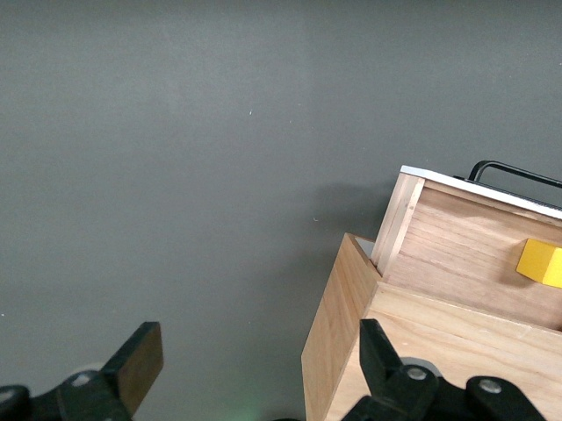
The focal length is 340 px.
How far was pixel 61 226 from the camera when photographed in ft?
1.901

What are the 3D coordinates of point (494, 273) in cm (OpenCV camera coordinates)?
(28.9, 8.1, 46.2)

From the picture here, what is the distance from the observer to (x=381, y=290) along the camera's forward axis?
37.8 centimetres

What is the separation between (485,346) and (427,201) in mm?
184

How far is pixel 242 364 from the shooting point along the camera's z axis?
645mm

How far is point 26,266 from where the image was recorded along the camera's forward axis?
1.957 feet

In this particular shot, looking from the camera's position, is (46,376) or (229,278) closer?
(229,278)

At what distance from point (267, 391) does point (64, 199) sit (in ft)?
1.673

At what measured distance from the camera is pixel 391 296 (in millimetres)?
377

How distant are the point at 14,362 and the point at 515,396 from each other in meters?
0.829

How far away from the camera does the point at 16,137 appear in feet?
1.784

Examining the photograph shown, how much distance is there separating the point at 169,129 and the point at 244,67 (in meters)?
0.153

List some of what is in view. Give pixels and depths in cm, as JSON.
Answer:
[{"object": "drawer", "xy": [465, 246], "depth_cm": 45.5}]

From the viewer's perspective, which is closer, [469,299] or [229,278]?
[469,299]

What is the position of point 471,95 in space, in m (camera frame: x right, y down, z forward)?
(0.298, -0.189, 0.534)

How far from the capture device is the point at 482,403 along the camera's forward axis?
0.091 meters

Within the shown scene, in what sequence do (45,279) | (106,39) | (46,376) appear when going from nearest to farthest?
(106,39) → (45,279) → (46,376)

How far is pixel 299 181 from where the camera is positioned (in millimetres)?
564
